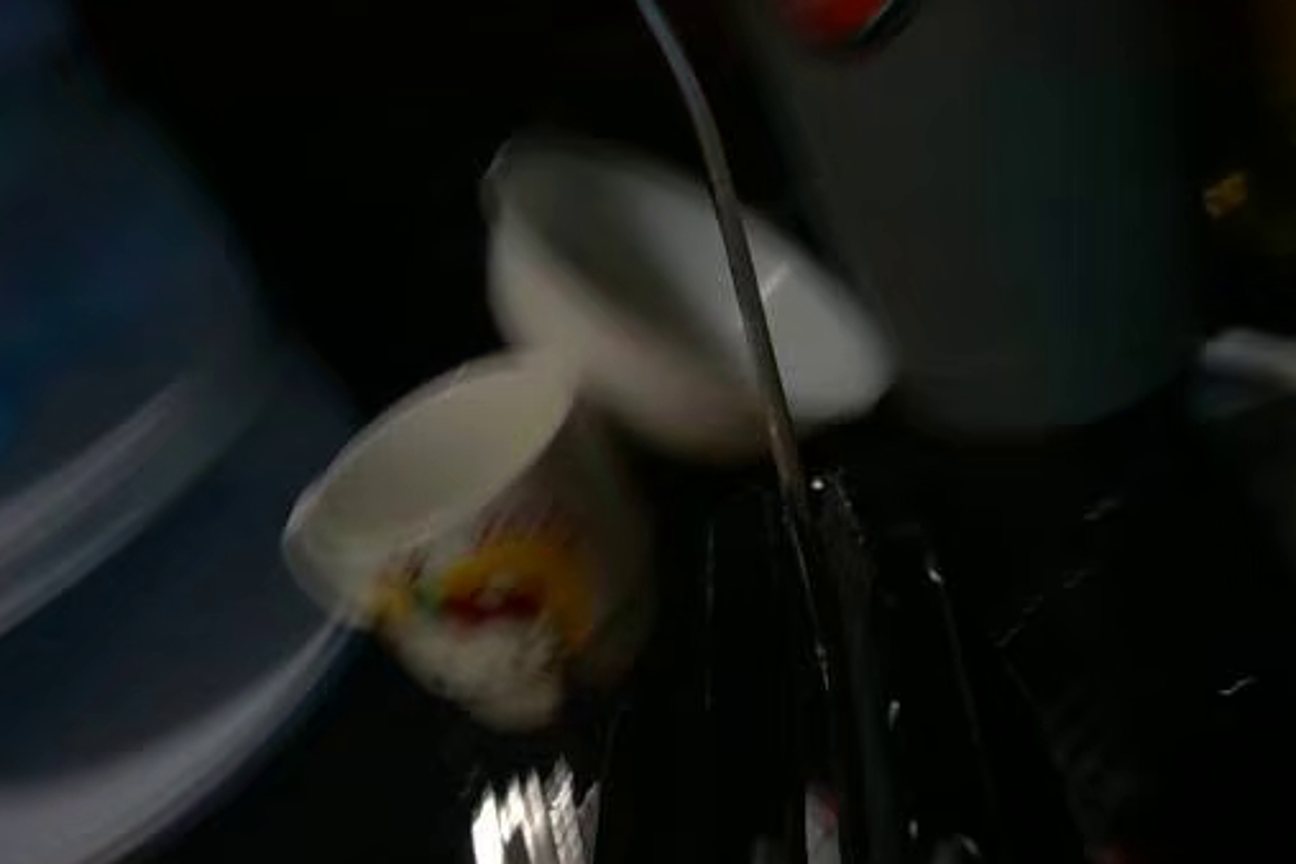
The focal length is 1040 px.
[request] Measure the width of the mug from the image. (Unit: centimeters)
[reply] roughly 8.8 cm
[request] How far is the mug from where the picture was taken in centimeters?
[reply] roughly 28.7 cm
